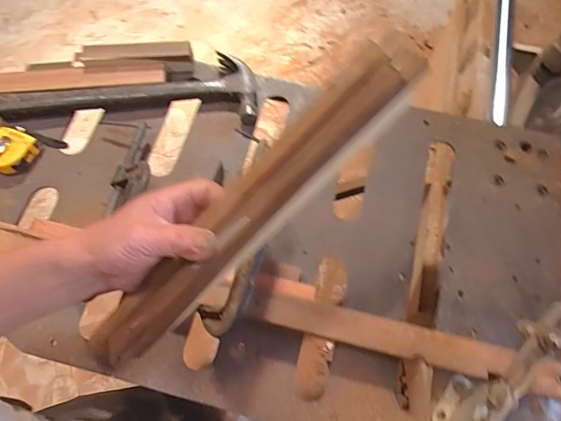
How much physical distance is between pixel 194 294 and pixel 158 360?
22.4 centimetres

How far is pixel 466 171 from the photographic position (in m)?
0.64

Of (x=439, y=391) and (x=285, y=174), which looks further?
(x=439, y=391)

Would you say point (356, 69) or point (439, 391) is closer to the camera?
point (356, 69)

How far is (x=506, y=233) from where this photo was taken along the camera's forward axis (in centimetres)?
60.8

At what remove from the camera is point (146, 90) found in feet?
2.21

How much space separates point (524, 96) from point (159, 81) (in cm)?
104.8

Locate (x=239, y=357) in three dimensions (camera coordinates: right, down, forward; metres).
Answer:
(-0.054, 0.192, 0.549)

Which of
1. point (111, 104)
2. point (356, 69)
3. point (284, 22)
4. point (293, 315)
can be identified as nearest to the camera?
point (356, 69)

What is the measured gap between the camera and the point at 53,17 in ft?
5.84

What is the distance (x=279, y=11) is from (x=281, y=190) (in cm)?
174.2

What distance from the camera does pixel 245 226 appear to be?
1.058ft

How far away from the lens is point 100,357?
54.3 centimetres

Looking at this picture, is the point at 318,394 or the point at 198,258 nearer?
the point at 198,258

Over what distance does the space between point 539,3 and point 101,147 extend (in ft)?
6.58

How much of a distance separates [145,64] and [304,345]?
1.639ft

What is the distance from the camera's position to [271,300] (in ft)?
1.72

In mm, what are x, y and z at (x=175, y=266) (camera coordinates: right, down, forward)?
(-88, 46, 351)

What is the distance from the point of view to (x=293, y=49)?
5.892ft

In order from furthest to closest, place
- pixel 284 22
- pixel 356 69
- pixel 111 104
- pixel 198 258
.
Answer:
pixel 284 22, pixel 111 104, pixel 198 258, pixel 356 69

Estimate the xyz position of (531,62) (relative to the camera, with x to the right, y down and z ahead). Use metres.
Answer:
(0.702, -0.412, 1.167)

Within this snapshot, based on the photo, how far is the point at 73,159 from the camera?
0.65 metres

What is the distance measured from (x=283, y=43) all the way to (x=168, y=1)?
0.55 m
